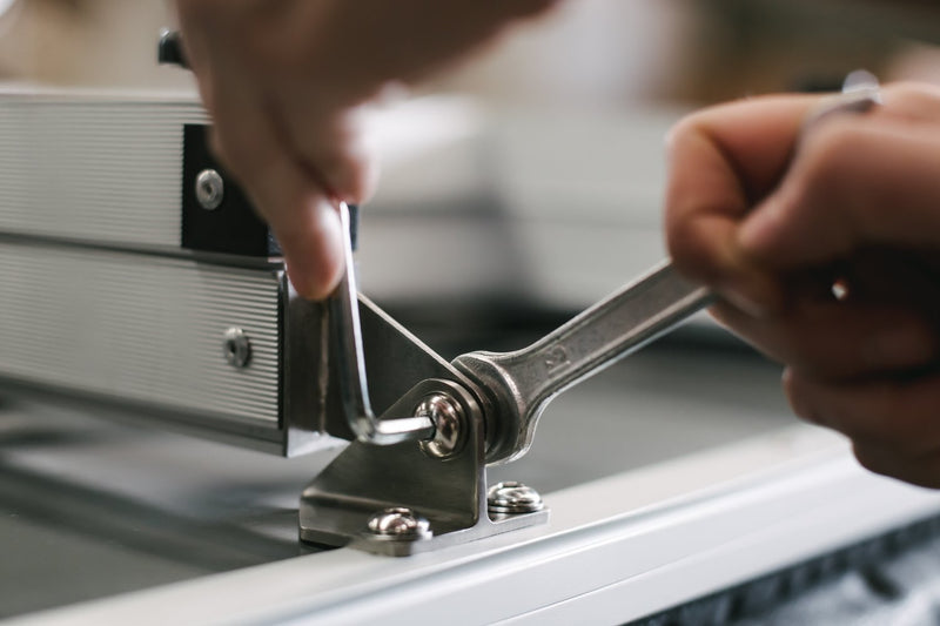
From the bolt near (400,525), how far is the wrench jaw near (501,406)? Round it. 0.03 m
